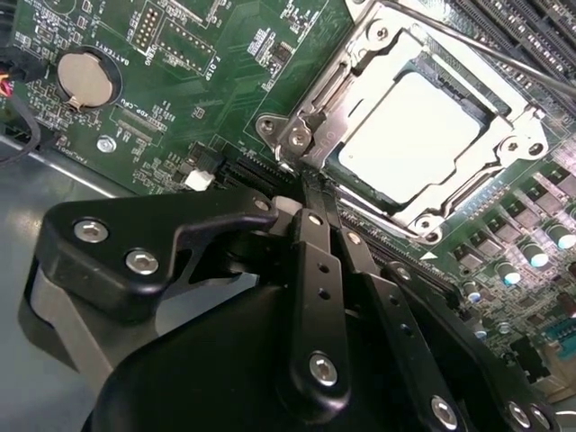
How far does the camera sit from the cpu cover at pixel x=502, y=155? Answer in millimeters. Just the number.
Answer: 140
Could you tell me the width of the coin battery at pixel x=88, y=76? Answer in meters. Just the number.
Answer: 0.023
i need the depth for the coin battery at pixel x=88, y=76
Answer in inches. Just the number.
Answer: 5.1
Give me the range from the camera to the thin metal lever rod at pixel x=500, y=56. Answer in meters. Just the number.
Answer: 0.124
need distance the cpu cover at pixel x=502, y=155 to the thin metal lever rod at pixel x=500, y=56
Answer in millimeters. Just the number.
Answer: 37
